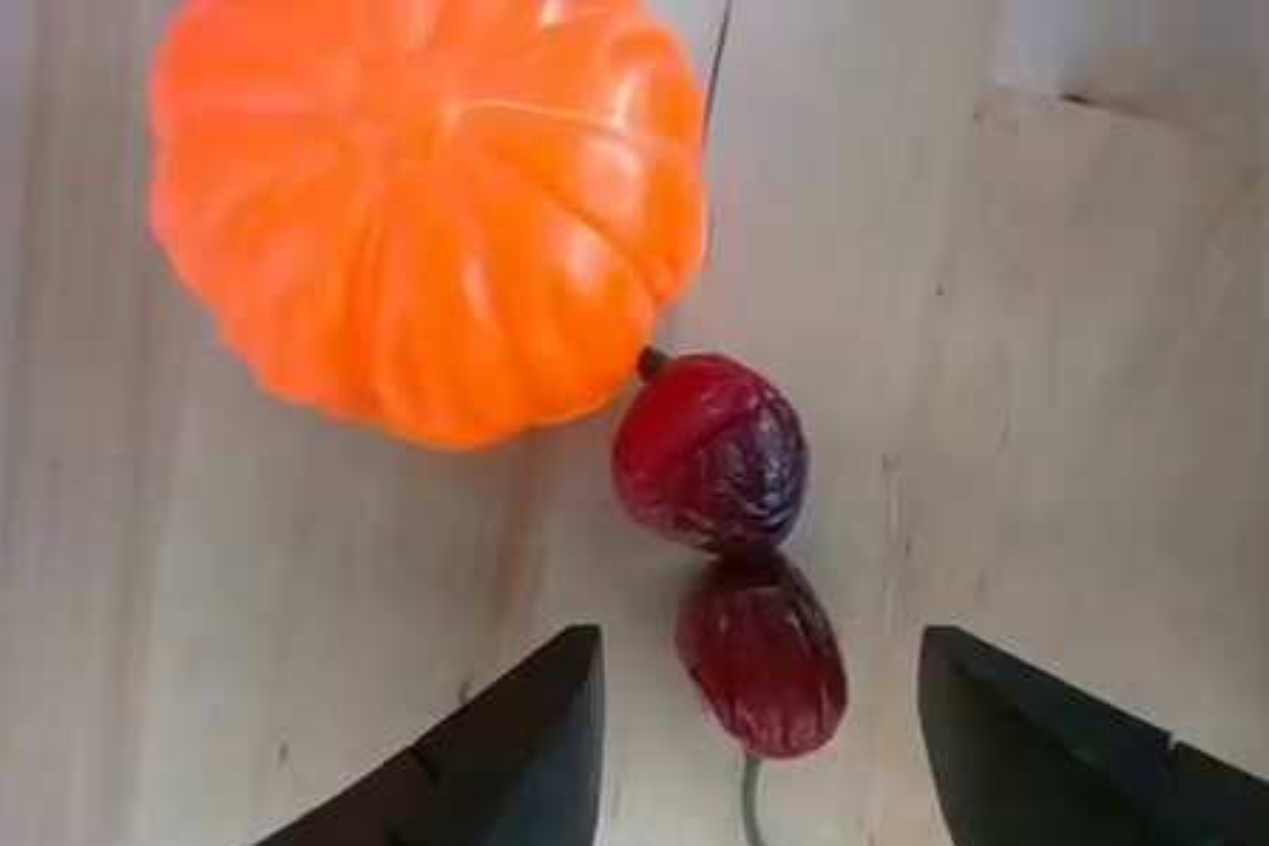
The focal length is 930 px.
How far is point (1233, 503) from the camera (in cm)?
12.5
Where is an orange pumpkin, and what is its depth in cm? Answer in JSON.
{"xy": [435, 197], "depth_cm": 7.5}
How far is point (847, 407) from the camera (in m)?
0.117
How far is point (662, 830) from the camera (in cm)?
11.9
